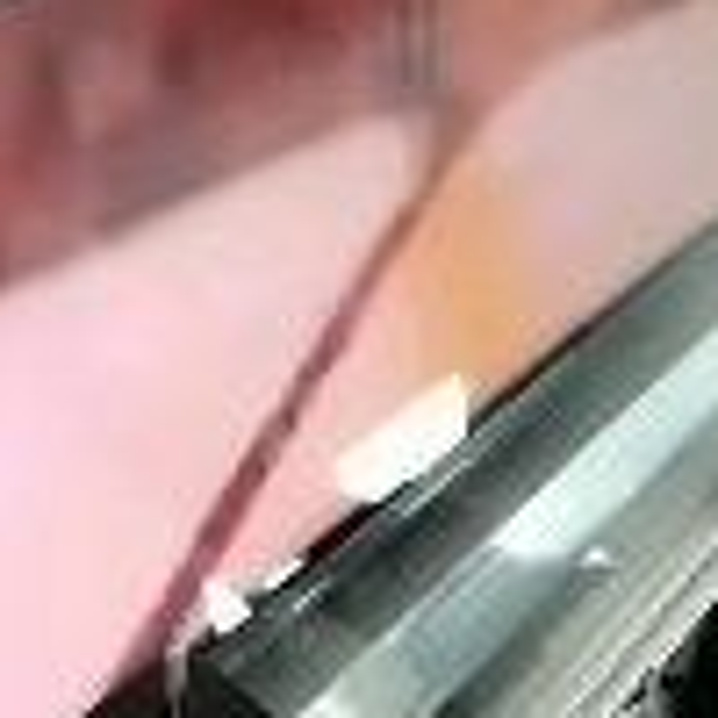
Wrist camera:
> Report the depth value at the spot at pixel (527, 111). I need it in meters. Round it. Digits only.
0.60
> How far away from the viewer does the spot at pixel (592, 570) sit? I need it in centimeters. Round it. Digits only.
68
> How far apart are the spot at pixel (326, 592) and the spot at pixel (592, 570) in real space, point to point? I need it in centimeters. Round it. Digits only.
17
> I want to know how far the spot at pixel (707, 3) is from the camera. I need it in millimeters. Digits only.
712
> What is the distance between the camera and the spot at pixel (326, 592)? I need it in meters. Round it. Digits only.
0.53
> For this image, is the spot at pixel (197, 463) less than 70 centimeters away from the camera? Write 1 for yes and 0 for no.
1
